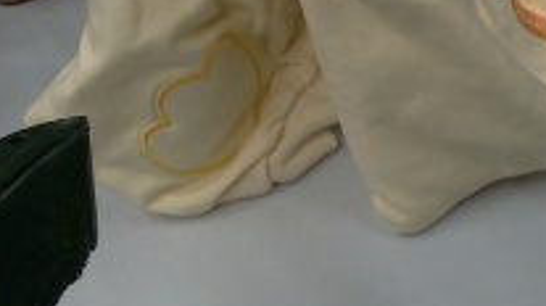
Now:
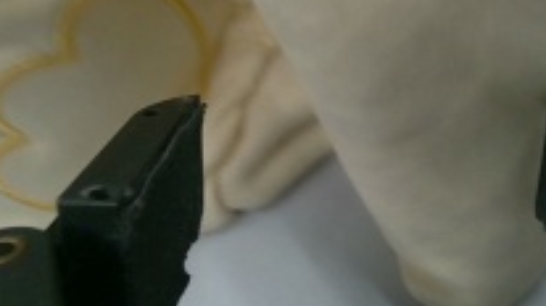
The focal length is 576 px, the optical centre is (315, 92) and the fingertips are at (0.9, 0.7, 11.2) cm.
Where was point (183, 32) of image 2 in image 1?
[252, 76]
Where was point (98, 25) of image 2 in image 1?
[219, 63]
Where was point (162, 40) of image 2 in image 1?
[242, 79]
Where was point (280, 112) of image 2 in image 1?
[306, 123]
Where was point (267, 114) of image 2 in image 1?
[298, 124]
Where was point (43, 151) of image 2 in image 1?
[175, 131]
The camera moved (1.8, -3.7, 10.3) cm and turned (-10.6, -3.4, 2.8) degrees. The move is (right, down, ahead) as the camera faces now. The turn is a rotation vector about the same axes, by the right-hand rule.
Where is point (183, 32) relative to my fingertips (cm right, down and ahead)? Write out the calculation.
In image 1: (252, 76)
Lens distortion: small
With the camera's turn undone = (252, 76) rotated by (10.6, 3.4, -2.8) degrees = (282, -30)
Disparity in x = 282 - 183 = 99 px
Pixels from centre = 282 - 315 = -33 px
Depth = (focal length * move right - pixels from centre * move ahead) / disparity = (576 * 1.8 - (-33) * 10.3) / 99 = (1036.8 - (-339.9)) / 99 = 1376.7 / 99 = 13.9 cm
Right of the camera = (x - centre x) * depth / focal length = (183 - 315) * 13.9 / 576 = -3.2 cm
Down from the camera = (y - centre y) * depth / focal length = (32 - 92) * 13.9 / 576 = -1.4 cm
From the fingertips = (right, down, depth) - fingertips = (-3.2, -1.4, 13.9) - (0.9, 0.7, 11.2) = (-4.1, -2.1, 2.7) cm
If I closed now, would that point be between the fingertips? no
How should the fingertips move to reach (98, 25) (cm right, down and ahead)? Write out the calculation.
In image 1: (219, 63)
Lens distortion: small
With the camera's turn undone = (219, 63) rotated by (10.6, 3.4, -2.8) degrees = (248, -41)
Disparity in x = 248 - 98 = 150 px
Pixels from centre = 248 - 315 = -67 px
Depth = (focal length * move right - pixels from centre * move ahead) / disparity = (576 * 1.8 - (-67) * 10.3) / 150 = (1036.8 - (-690.1)) / 150 = 1726.9 / 150 = 11.5 cm
Right of the camera = (x - centre x) * depth / focal length = (98 - 315) * 11.5 / 576 = -4.3 cm
Down from the camera = (y - centre y) * depth / focal length = (25 - 92) * 11.5 / 576 = -1.3 cm
From the fingertips = (right, down, depth) - fingertips = (-4.3, -1.3, 11.5) - (0.9, 0.7, 11.2) = (-5.2, -2.0, 0.3) cm
If I closed now, would that point be between the fingertips? no
